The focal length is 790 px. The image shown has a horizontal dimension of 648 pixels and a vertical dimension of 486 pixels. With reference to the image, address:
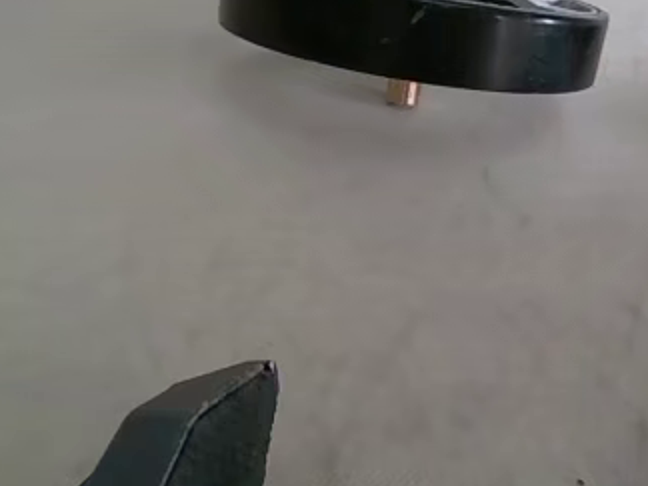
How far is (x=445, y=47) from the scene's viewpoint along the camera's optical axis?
0.14m

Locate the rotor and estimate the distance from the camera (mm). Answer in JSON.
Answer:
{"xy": [415, 17], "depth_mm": 139}

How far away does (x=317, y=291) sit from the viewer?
0.440 feet

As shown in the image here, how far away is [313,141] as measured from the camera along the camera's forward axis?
170mm

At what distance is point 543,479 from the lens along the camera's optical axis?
0.10 metres

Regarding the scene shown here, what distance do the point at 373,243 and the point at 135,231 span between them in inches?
1.64

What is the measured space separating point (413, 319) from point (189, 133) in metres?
0.07

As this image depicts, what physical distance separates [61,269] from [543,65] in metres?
0.09

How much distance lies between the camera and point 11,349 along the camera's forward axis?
0.12 meters

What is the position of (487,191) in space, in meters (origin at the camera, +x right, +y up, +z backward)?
(0.033, 0.010, -0.159)

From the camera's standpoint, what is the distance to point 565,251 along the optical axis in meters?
0.14

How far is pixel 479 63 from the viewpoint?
0.468ft

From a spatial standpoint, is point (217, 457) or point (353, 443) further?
point (353, 443)

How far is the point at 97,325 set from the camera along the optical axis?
126 mm

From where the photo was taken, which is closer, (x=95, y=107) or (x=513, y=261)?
(x=513, y=261)

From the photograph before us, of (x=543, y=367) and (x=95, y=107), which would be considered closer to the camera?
(x=543, y=367)

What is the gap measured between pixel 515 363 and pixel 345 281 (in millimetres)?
32

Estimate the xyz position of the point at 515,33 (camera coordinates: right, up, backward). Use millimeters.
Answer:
(35, 38, -143)
